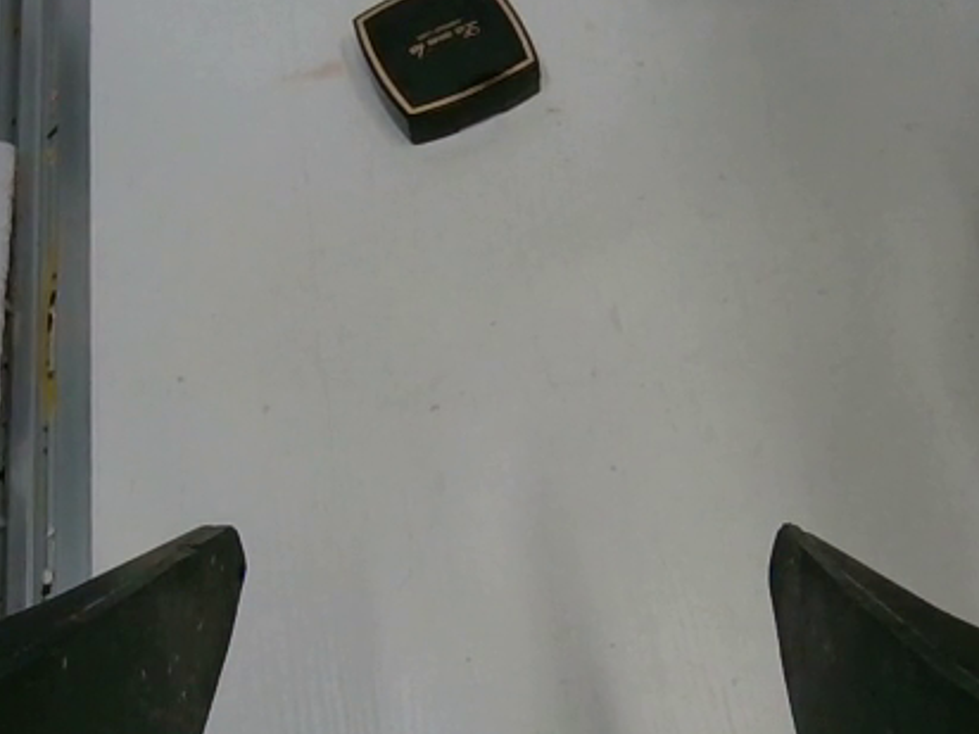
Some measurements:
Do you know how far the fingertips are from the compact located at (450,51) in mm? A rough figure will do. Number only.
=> 305
